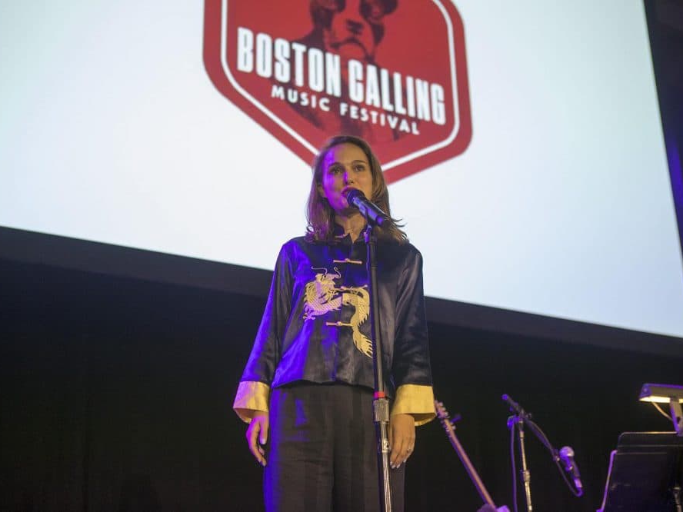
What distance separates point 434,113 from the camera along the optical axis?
3.42 m

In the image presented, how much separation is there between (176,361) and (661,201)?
2.67m

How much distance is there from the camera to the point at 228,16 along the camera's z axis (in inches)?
120

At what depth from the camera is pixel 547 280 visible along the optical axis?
3.53 m

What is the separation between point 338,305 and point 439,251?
4.74ft

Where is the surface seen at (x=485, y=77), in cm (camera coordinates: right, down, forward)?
(70, -87, 367)

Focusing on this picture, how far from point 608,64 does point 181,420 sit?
9.62 ft

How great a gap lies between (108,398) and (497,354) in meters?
2.04

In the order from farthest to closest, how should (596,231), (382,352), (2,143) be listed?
(596,231)
(2,143)
(382,352)

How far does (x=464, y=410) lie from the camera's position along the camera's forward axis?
12.8ft

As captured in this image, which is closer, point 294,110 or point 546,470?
point 294,110

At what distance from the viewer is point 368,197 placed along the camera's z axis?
2039 mm

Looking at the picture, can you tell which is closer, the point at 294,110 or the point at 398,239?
the point at 398,239

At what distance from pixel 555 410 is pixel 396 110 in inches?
77.7

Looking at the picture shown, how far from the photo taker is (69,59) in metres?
2.68

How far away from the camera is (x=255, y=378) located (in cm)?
183

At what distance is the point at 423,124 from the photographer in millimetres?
3362

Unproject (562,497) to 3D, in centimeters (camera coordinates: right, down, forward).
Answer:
(119, 130, 405)

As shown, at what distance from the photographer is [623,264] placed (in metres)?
3.76

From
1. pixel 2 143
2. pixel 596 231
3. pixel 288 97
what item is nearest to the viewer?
pixel 2 143

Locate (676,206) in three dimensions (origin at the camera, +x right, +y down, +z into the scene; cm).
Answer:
(183, -27, 413)

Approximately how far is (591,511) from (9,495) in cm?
295
